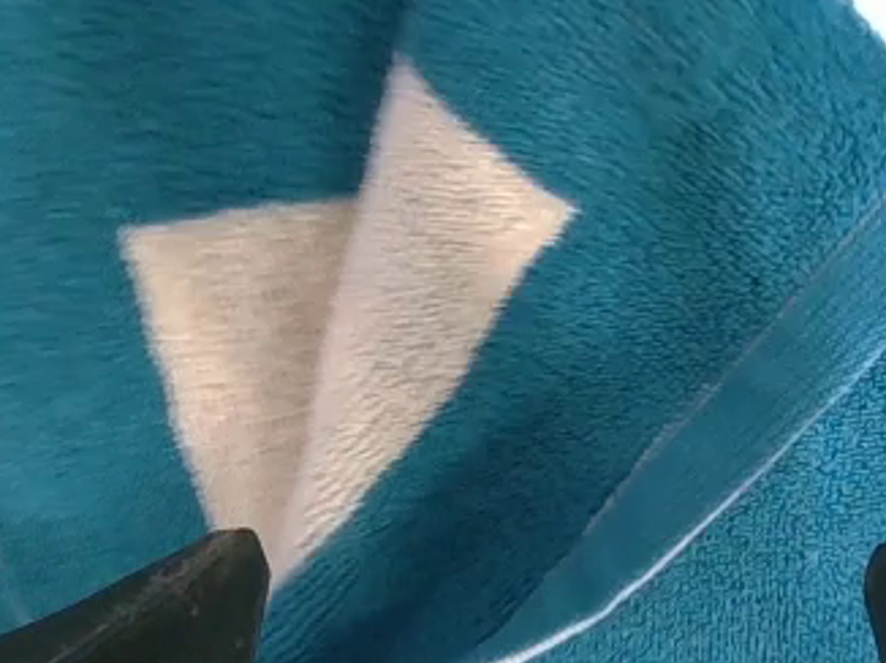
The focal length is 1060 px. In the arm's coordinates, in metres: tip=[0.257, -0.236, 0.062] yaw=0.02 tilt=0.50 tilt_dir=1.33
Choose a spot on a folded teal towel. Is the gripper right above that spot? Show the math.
Folded teal towel: pixel (740, 455)
Going straight down, the gripper lands at: (542, 483)
Error right in the picture ≈ 0.032 m
Error up in the picture ≈ 0.006 m
Picture right, in the arm's axes = (cos(yaw), sin(yaw)) = (cos(0.02), sin(0.02)) = (1.000, 0.020)
Picture up, in the arm's axes = (-sin(yaw), cos(yaw)) = (-0.020, 1.000)
Move = error right * picture right + error up * picture up = 0.032 * (1.000, 0.020) + 0.006 * (-0.020, 1.000) = (0.032, 0.007) m
New position = tip + move = (0.257, -0.236) + (0.032, 0.007) = (0.289, -0.229) m
Length of the move = sqrt(0.032^2 + 0.007^2) = 0.033 m
Lined up (within 0.02 m)? 0.033 >= 0.02, so no
